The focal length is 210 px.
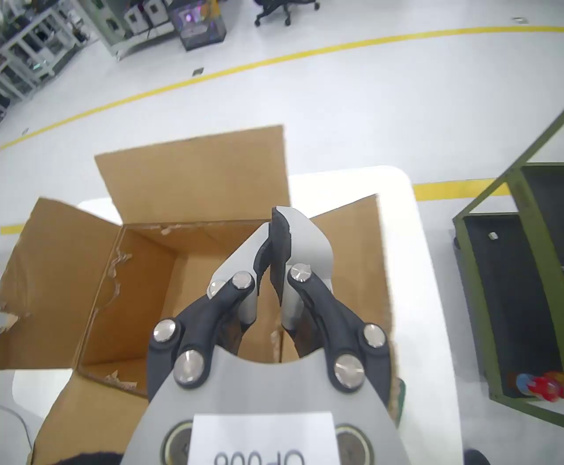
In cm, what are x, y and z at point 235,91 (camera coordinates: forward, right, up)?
(174.3, -31.5, 110.7)

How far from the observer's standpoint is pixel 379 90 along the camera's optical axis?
1402 mm

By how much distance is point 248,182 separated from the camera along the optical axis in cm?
28.3

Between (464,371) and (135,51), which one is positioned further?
(135,51)

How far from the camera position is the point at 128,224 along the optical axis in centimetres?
37.0

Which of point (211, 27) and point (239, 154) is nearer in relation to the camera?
point (239, 154)

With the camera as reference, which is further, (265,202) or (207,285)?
(207,285)

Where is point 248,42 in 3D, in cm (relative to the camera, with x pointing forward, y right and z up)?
(203.9, -24.5, 181.6)

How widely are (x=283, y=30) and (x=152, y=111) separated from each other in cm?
151.1

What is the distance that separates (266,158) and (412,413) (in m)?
0.428

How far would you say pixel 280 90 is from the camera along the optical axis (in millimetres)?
1622

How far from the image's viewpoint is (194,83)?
1945 millimetres

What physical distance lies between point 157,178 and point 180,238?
0.401 ft

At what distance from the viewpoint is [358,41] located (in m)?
1.676

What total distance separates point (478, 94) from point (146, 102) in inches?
105.70

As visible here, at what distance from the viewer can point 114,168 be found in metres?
0.325

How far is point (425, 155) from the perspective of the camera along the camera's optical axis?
1.130m

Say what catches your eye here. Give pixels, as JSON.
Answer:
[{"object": "green cart", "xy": [506, 273]}]
